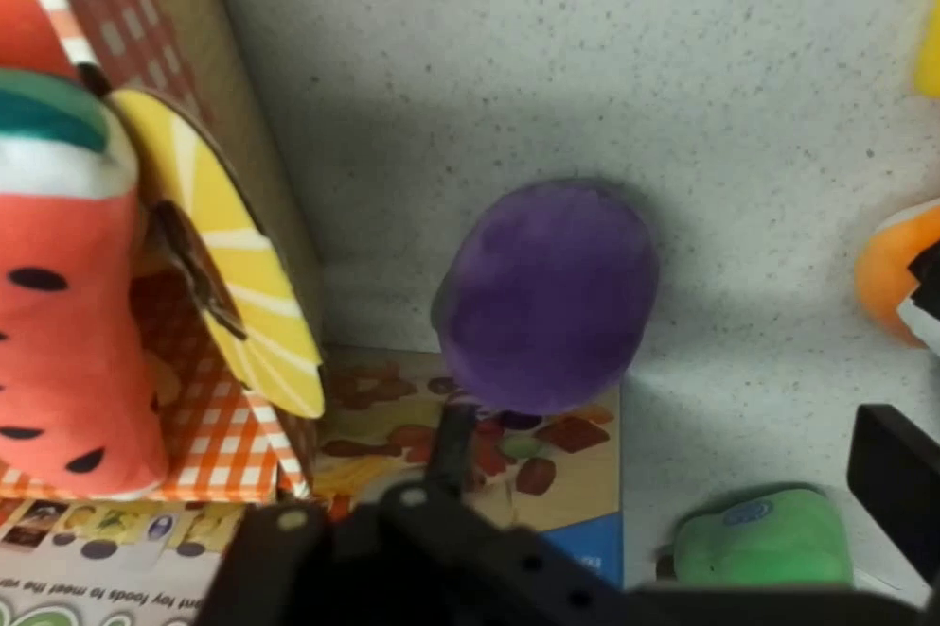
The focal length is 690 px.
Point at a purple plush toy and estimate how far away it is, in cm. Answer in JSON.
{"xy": [547, 286], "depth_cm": 20.6}
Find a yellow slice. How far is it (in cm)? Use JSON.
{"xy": [274, 360], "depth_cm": 15.2}
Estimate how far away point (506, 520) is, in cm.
22.9
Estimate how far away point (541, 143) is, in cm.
23.3
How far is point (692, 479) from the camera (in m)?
0.335
